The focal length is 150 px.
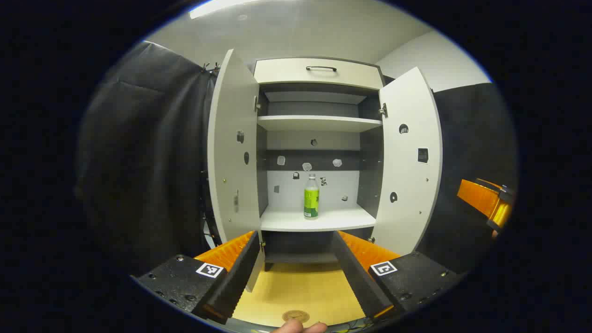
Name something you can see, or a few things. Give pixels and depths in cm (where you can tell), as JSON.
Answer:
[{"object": "tabletop", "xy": [300, 289]}, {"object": "cabinet", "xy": [318, 72], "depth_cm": 43.3}, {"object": "bottle", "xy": [311, 196], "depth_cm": 57.1}]

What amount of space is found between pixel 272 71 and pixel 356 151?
592 mm

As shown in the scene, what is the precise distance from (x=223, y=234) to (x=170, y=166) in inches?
21.51

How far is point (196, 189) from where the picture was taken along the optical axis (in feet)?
2.324

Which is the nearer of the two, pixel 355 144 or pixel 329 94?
pixel 329 94

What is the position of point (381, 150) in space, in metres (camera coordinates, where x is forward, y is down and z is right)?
(0.505, -0.071, 0.331)

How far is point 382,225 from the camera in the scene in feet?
1.407

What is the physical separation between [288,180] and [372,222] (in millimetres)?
457

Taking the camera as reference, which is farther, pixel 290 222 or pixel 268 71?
pixel 290 222

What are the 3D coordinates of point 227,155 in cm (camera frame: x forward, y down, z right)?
(28.4, -2.6, -14.1)

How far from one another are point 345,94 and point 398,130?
12.11 inches

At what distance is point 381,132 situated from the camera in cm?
49.6

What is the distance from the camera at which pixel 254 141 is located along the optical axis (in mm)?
461

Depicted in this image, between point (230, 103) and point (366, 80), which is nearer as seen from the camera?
point (230, 103)

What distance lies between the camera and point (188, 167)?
25.55 inches

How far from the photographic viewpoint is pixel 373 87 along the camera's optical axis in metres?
0.429

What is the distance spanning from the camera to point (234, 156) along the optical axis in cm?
31.7

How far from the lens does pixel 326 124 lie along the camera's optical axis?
57.7 centimetres
